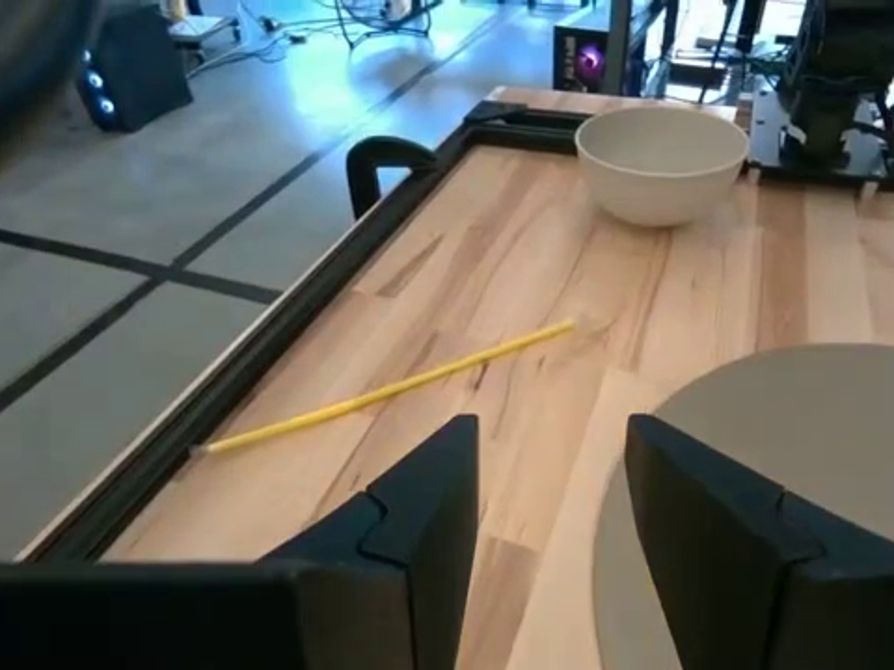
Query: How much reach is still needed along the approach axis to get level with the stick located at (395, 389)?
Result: About 27.8 centimetres.
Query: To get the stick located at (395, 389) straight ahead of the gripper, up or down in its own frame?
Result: Down.
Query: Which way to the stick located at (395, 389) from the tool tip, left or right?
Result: left
